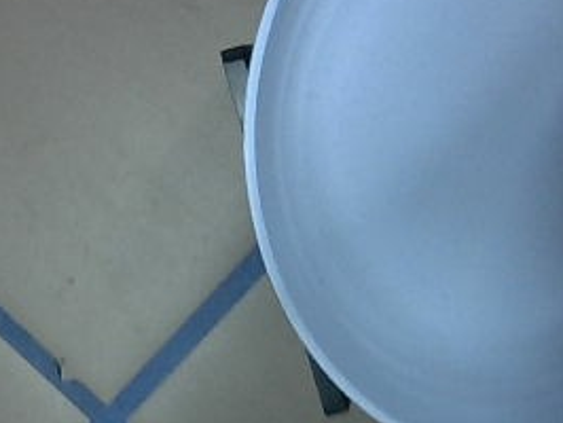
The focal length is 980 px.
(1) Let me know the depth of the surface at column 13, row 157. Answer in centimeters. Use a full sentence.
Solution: The estimated depth of the surface at column 13, row 157 from the camera is 37.9 centimetres.
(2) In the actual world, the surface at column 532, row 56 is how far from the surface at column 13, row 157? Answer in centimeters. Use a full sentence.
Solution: The Euclidean distance from the surface at column 532, row 56 to the surface at column 13, row 157 measures 19.5 centimetres.
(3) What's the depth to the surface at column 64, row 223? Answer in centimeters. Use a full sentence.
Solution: From where the picture was taken, the surface at column 64, row 223 is about 38.2 centimetres away.
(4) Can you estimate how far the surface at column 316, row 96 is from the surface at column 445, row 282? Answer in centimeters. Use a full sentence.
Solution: The vector from the surface at column 445, row 282 to the surface at column 316, row 96 has a length of 7.8 centimetres.
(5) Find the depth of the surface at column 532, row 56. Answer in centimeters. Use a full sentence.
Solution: The surface at column 532, row 56 appears at a camera distance of 33.1 centimetres.
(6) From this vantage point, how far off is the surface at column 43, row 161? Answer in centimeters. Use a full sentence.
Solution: The z-distance from the camera to the surface at column 43, row 161 is 37.9 centimetres.
